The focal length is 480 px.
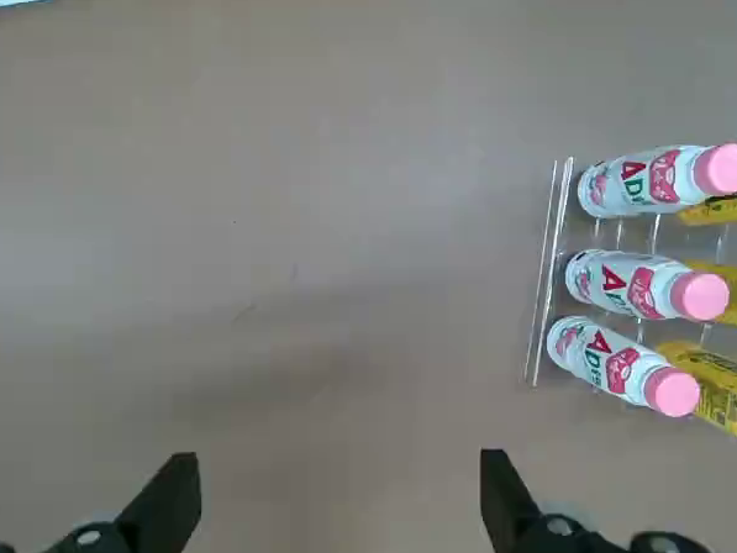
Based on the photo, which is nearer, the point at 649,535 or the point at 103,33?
the point at 649,535

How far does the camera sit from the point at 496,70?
0.59 m

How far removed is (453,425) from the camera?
24.74 inches

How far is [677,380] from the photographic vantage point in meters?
0.40

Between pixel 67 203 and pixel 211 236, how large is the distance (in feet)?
0.62

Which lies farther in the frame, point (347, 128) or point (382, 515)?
point (382, 515)

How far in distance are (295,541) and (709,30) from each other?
0.84 meters

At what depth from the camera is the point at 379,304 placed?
2.024ft

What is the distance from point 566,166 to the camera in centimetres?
59.6

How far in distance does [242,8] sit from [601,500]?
788 mm

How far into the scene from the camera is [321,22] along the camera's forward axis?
0.59 m

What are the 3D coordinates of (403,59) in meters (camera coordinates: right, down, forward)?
(0.042, -0.266, 0.590)

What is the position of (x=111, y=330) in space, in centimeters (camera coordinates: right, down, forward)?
(-33.7, 7.1, 62.3)

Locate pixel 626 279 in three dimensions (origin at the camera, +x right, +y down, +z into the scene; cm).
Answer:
(24.5, 0.3, 45.0)

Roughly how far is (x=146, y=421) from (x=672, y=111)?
30.85 inches

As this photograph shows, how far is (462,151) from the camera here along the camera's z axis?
0.60 metres

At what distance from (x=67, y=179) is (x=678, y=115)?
771mm

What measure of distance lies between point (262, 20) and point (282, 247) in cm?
27.9

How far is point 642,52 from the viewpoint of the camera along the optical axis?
0.58 metres

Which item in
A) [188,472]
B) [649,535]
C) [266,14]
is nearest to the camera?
[649,535]

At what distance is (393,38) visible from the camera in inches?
23.16

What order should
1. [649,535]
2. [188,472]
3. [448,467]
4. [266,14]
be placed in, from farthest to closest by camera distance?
1. [448,467]
2. [266,14]
3. [188,472]
4. [649,535]

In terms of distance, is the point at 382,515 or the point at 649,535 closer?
the point at 649,535
